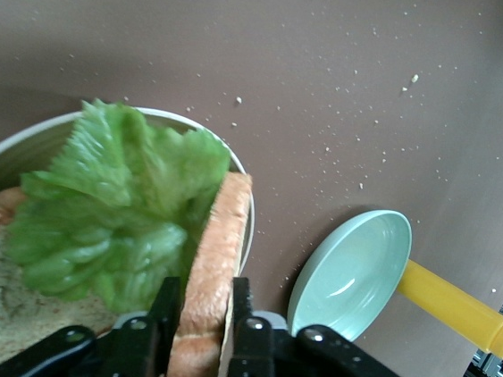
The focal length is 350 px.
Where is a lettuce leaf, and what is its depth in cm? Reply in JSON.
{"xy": [109, 222], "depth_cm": 16.7}
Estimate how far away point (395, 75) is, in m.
0.340
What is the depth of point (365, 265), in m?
0.444
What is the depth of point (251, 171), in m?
0.281
